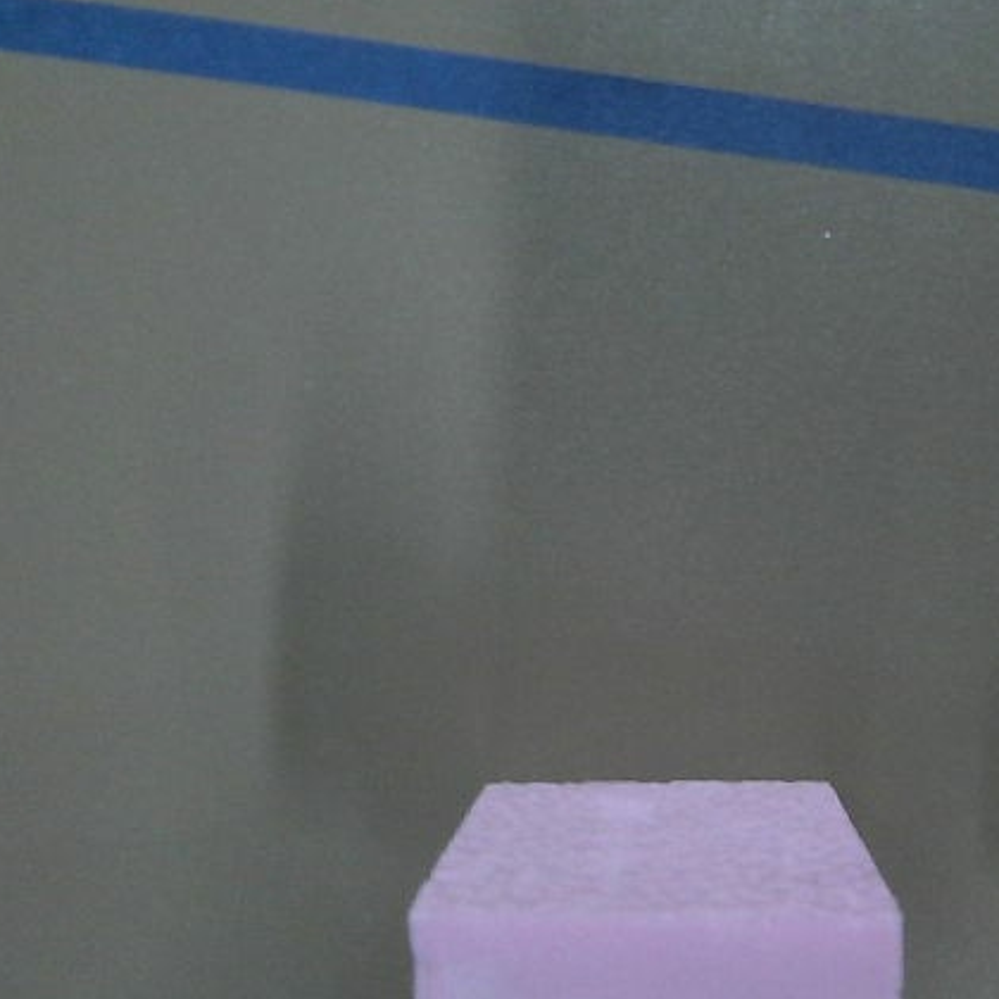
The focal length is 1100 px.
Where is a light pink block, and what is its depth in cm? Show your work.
Location: (650, 954)
Edges: (417, 957), (900, 957)
Span in pixels = 900 - 417 = 483 px
True span ≈ 5.8 cm
Distance from the camera = focal length * true span / span in pixels = 1100 * 5.8 / 483 = 13.2 cm
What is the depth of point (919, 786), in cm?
19.2
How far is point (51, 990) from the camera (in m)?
0.196
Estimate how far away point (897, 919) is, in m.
0.132
